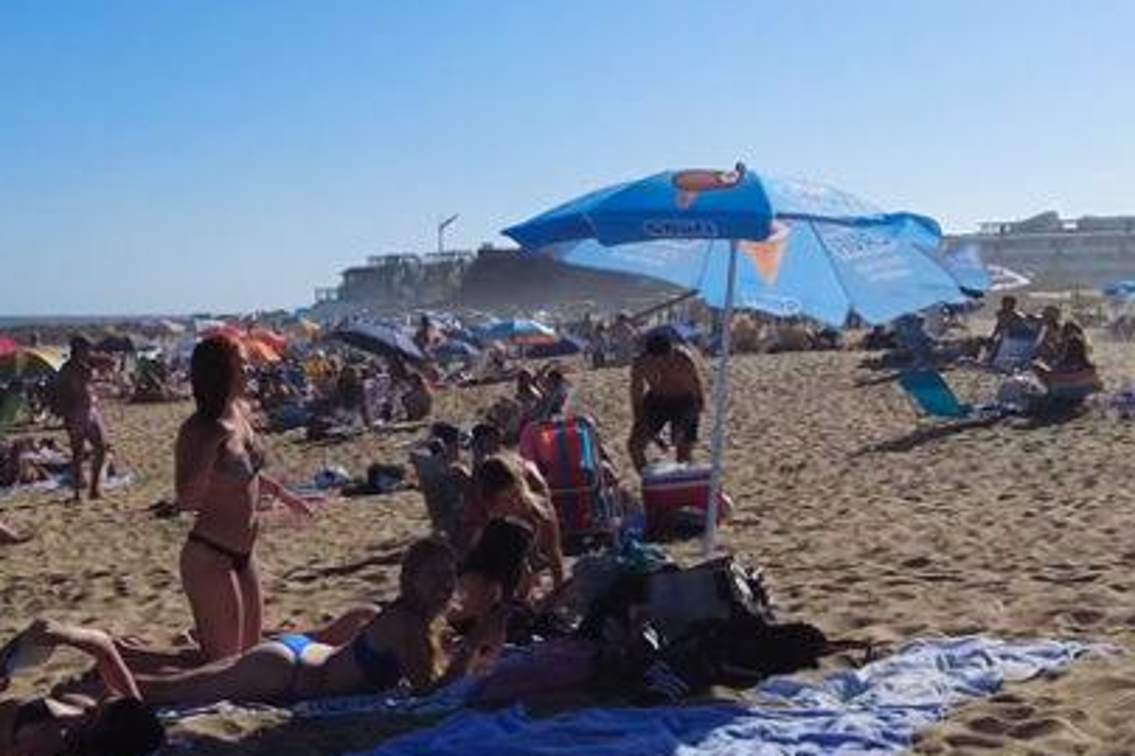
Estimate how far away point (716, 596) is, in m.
4.37
